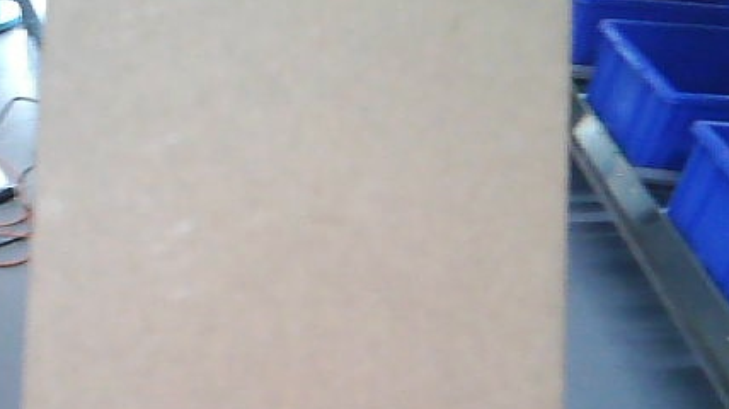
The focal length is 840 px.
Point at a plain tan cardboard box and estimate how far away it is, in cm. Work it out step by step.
Position in the image: (290, 319)
Opposite edges: (27, 330), (562, 341)
Apparent span = sqrt((562 - 27)^2 + (341 - 330)^2) = 535 px
Physical span: about 4.9 cm
Distance = focal length * physical span / apparent span = 840 * 4.9 / 535 = 7.7 cm
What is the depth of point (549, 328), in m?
0.08
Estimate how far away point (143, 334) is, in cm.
7.8
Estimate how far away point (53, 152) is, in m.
0.08
